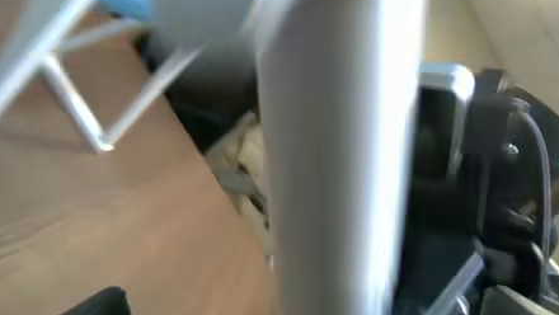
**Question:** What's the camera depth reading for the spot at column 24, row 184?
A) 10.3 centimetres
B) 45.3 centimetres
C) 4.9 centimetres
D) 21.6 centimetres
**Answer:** B

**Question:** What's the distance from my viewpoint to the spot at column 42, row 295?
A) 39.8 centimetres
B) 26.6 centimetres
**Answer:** A

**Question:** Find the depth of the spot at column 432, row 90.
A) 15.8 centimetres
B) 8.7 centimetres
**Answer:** A

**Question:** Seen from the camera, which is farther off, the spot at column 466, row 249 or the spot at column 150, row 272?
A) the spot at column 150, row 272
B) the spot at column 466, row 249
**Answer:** A

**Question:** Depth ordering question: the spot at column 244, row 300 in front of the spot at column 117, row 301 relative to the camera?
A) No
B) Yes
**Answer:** A

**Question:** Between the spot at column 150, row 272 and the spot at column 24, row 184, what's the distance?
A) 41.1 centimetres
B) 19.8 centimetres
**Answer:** B

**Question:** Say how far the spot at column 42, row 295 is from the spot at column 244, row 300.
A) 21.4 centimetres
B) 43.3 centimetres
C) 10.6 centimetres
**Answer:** B

